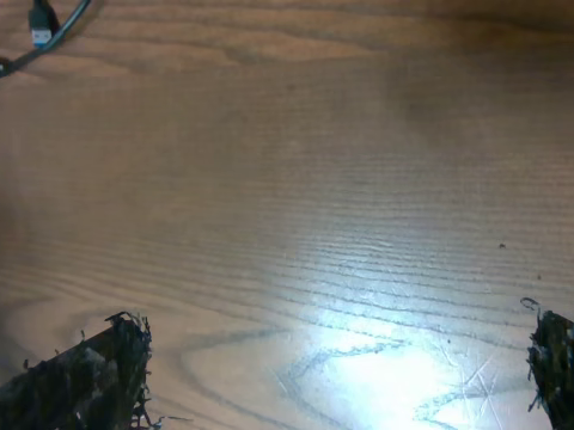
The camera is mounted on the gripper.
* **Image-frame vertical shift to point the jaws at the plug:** up
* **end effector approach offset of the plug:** 256 mm
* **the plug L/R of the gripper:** left
